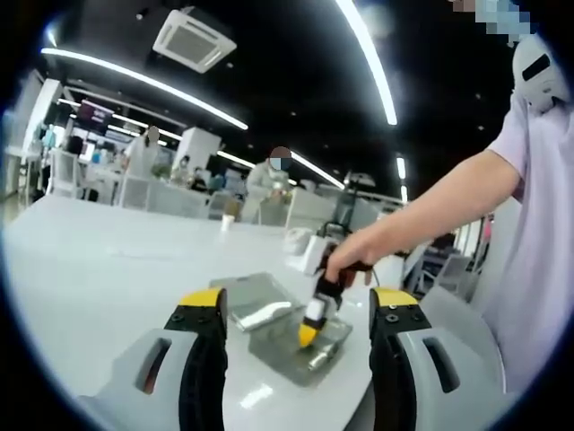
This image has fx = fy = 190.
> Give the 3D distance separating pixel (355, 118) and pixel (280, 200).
I'd say 230.9 centimeters.
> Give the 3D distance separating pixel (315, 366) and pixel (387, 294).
I'd say 24.8 centimeters.
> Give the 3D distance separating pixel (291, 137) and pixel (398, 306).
I'd say 465.2 centimeters.
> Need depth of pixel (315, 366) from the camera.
22.5 centimeters, roughly.
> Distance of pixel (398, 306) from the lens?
Approximately 7.5 centimeters.
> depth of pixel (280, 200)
Somewhere near 180.9 centimeters.
